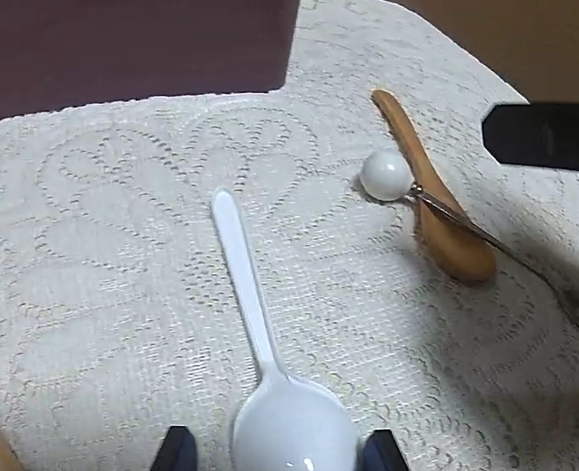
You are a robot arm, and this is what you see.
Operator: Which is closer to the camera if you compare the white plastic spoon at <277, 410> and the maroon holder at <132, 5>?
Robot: the white plastic spoon
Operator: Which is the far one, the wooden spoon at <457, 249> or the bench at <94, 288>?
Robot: the wooden spoon
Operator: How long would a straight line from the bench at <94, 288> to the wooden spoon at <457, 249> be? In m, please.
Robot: 0.135 m
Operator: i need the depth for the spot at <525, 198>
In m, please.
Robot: 0.223 m
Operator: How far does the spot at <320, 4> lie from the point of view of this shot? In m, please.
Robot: 0.369 m
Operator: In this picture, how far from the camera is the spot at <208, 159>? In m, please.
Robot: 0.207 m
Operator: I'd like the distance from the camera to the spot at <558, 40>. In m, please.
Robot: 0.528 m
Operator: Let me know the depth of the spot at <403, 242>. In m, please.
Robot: 0.185 m
